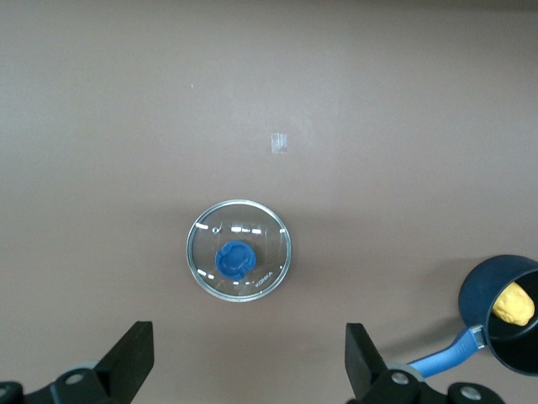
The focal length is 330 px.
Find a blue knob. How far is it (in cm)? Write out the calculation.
Location: (236, 257)
Endpoints: (222, 273), (250, 245)
Apparent size = sqrt((250 - 222)^2 + (273 - 245)^2) = 40 px
Physical size ≈ 6.1 cm
Depth = focal length * physical size / apparent size = 330 * 6.1 / 40 = 50.3 cm
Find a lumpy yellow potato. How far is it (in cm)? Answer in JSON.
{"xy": [514, 306], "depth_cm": 50.4}
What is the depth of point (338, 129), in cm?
51.2
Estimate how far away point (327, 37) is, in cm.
49.2
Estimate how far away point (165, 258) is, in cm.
54.2
